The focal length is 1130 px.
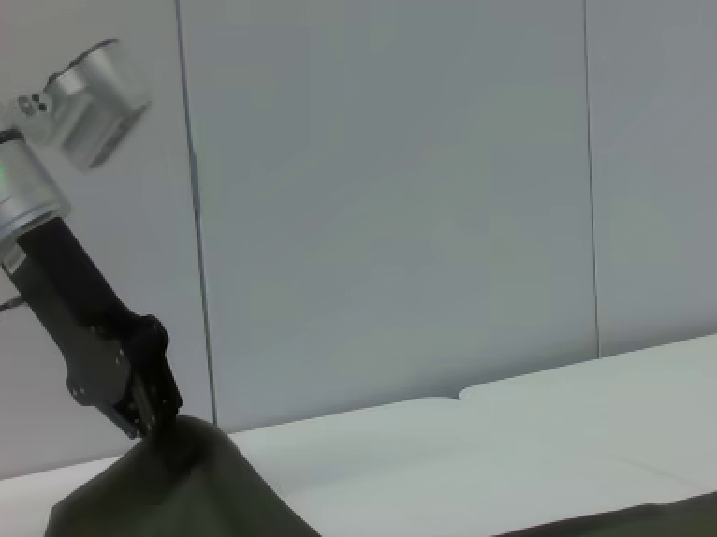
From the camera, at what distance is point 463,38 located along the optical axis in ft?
3.205

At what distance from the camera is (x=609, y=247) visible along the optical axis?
107.3 cm

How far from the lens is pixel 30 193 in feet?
2.002

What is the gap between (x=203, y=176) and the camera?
0.901 m

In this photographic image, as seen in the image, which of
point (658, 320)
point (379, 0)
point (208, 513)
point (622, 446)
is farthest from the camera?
point (658, 320)

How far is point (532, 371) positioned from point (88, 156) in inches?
20.24

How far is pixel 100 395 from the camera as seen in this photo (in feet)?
2.138

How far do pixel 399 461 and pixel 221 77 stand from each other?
33.0 centimetres

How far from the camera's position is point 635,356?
1071 millimetres

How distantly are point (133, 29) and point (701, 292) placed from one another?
611mm

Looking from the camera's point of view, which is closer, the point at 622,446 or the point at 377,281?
the point at 622,446

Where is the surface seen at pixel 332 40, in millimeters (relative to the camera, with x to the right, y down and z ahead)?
(-22, -188, 928)

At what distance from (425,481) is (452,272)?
27.8 centimetres

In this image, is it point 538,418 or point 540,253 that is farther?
point 540,253

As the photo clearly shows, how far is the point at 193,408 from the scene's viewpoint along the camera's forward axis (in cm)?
92.1

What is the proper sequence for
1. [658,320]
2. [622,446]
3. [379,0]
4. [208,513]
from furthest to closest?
1. [658,320]
2. [379,0]
3. [622,446]
4. [208,513]

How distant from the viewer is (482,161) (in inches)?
39.47

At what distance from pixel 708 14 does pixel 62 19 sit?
60.7 centimetres

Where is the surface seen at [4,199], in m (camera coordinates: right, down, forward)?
(-0.186, -0.037, 0.602)

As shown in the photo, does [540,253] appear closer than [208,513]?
No

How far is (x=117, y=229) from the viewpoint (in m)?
0.879

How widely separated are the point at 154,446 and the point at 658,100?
0.618 metres

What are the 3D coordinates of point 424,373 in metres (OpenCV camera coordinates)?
(0.058, 0.093, 1.006)
